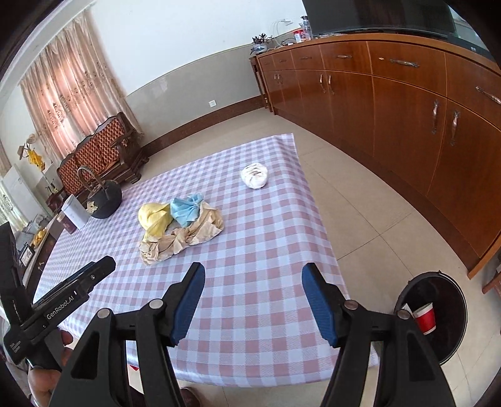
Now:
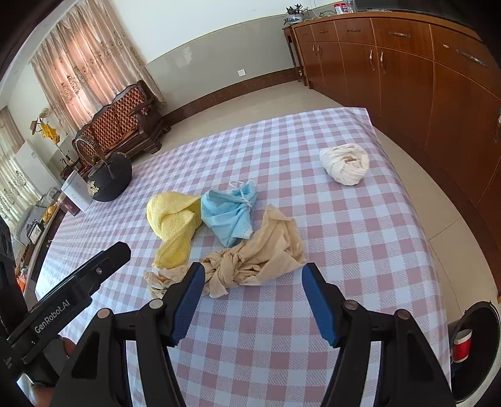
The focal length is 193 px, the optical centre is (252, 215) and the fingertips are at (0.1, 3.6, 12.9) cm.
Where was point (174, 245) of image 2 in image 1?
[155, 227]
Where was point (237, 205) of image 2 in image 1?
[190, 206]
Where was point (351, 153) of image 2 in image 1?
[257, 169]
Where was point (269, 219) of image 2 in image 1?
[203, 209]
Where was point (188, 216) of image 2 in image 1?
[163, 212]
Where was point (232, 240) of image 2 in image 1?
[186, 223]
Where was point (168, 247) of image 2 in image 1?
[152, 228]
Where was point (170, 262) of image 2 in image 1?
[153, 235]
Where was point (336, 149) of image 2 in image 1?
[247, 168]
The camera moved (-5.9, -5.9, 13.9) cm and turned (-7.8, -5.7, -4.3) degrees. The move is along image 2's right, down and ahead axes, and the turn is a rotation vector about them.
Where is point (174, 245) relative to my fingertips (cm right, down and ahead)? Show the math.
Match in image 1: (155, 227)
Lens distortion: small
Without the rotation = (155, 227) rotated by (7.8, 5.7, 4.3) degrees = (178, 194)
Parallax in y = 194 − 245 = -51 px
Pixels from centre = 194 − 215 = -21 px
Depth = (focal length × move down − pixels from centre × move ahead) ÷ parallax = (193 × (-5.9) − (-21) × 13.9) ÷ (-51) = (-1138.7 − (-291.9)) ÷ (-51) = -846.8 ÷ (-51) = 16.6 cm
Right of the camera ≈ -7.2 cm
Down from the camera ≈ 2.8 cm
Offset = (right, down, depth) − fingertips = (-7.2, 2.8, 16.6) − (0.1, 3.6, 12.9) = (-7.3, -0.8, 3.7) cm
Between the fingers? no
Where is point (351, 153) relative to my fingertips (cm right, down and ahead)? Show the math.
Match in image 1: (257, 169)
Lens distortion: too large to triangulate
Depth by eye ≈ 18.0 cm
Right of the camera ≈ 10.7 cm
Down from the camera ≈ -6.6 cm
Offset = (right, down, depth) − fingertips = (10.7, -6.6, 18.0) − (0.1, 3.6, 12.9) = (10.6, -10.2, 5.1) cm
Between the fingers? no
